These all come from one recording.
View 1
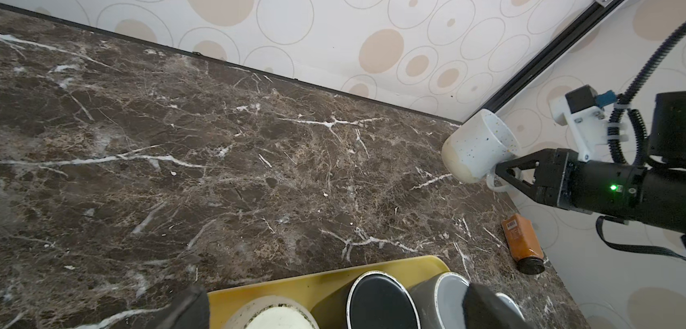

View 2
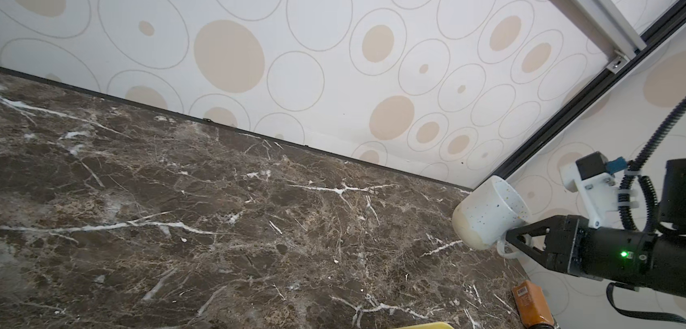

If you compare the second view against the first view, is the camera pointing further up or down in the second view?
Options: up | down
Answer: up
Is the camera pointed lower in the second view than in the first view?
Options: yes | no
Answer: no
